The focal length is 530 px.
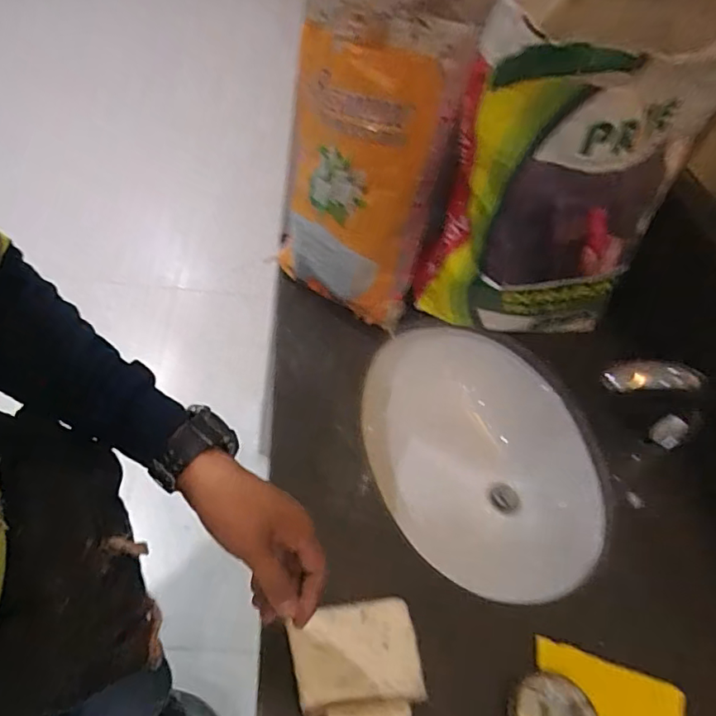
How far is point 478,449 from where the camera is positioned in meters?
0.94

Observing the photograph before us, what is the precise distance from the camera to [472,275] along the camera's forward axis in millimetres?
800

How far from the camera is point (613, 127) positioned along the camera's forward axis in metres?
0.59

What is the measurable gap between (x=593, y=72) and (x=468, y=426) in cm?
55.7

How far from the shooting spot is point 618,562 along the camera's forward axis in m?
0.77

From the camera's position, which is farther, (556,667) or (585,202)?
(585,202)

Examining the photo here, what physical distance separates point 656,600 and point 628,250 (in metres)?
0.46

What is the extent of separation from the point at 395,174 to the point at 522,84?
167 millimetres

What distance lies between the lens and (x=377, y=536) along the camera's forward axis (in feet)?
2.17

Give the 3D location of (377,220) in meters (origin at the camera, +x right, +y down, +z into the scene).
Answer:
(0.020, -0.182, 0.713)

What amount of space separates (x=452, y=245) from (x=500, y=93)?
0.763 ft

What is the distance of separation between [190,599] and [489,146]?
1.18m

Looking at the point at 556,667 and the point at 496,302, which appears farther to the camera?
the point at 496,302

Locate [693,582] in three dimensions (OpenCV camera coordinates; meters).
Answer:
(0.414, 0.284, 0.713)

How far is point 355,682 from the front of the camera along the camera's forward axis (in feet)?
1.66

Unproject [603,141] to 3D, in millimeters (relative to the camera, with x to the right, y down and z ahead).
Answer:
(254, -228, 602)

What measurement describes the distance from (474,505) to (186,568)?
0.77 meters

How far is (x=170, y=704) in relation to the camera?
3.445 feet

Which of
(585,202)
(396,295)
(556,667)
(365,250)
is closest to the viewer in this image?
(556,667)

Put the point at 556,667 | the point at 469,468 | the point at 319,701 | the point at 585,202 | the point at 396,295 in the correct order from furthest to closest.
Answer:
1. the point at 469,468
2. the point at 396,295
3. the point at 585,202
4. the point at 556,667
5. the point at 319,701

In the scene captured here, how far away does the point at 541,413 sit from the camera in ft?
3.02

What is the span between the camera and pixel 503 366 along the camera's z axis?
3.009 feet

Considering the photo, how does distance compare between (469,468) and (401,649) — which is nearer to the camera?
(401,649)
